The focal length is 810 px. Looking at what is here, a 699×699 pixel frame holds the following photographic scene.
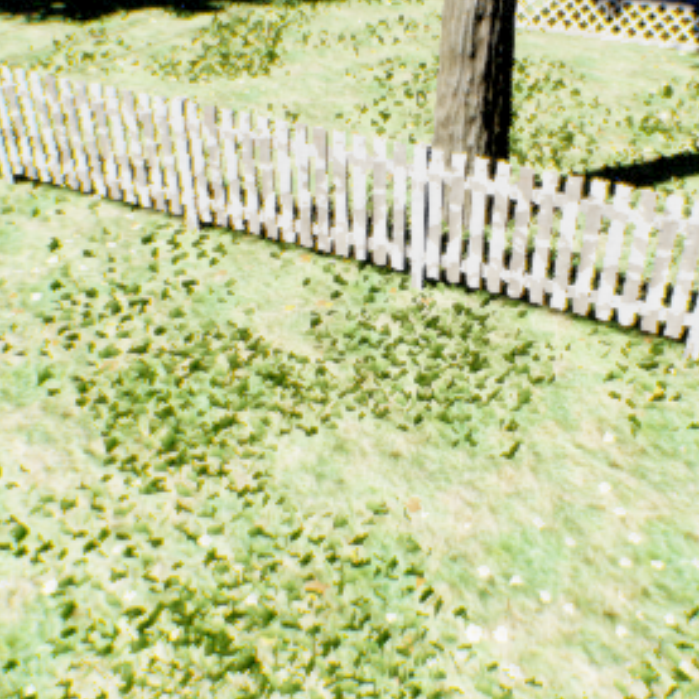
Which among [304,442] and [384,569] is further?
[304,442]

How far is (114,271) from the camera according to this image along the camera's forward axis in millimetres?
7786

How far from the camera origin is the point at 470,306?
7188mm

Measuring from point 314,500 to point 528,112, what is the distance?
7757 mm

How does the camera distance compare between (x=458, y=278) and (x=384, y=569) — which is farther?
(x=458, y=278)

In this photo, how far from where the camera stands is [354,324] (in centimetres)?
701

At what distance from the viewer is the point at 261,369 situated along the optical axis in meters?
6.51

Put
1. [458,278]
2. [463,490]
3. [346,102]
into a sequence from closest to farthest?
1. [463,490]
2. [458,278]
3. [346,102]

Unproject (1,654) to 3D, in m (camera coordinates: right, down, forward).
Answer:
(-1.82, 1.60, 4.64)

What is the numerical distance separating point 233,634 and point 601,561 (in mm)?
2197

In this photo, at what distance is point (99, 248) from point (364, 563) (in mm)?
4706

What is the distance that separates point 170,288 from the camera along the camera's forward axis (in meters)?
7.55

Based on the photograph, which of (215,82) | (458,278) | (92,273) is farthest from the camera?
(215,82)

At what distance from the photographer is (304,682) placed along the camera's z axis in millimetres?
4400

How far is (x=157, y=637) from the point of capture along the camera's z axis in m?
4.64

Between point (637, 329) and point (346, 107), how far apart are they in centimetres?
617

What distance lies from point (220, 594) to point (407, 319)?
299cm

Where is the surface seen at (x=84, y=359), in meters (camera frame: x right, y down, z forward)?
(-2.09, 0.05, 6.72)

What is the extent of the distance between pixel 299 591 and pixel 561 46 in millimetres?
12074

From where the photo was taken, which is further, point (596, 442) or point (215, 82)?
point (215, 82)

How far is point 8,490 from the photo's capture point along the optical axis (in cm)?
560

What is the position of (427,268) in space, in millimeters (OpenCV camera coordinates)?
(730, -756, 7262)

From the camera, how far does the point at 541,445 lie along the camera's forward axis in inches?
226
